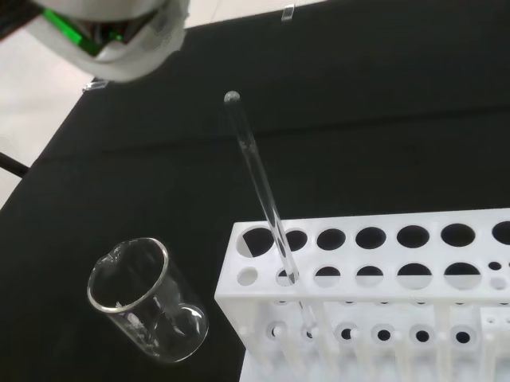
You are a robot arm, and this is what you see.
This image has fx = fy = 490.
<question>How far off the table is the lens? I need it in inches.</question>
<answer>14.5 inches</answer>
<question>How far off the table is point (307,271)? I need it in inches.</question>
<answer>3.5 inches</answer>
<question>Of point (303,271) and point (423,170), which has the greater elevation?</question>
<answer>Point (303,271)</answer>
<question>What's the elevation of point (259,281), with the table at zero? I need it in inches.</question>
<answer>3.5 inches</answer>
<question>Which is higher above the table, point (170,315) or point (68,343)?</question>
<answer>Point (170,315)</answer>
